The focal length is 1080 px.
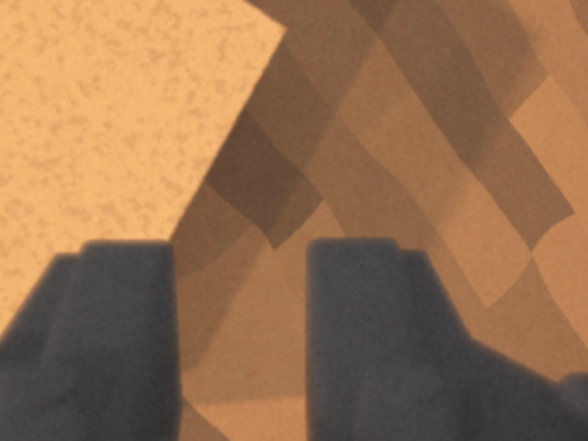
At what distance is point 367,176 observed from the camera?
0.286 meters

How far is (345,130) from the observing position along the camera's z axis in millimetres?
282

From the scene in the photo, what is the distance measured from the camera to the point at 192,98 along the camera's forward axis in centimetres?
22.1

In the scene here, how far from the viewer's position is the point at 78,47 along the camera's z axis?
0.210 meters

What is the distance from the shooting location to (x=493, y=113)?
0.985 ft

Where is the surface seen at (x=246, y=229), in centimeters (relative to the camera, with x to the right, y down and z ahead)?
(-1.2, 0.2, 27.4)

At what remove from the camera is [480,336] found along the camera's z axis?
1.012 feet

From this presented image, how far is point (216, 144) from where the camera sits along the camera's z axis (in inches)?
8.85

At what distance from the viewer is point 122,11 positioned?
213mm

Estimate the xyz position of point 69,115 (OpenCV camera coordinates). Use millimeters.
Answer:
(-44, -21, 211)

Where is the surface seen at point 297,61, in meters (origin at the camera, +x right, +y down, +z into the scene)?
(0.001, -0.041, 0.273)

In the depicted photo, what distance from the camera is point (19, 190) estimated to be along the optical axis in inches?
8.23
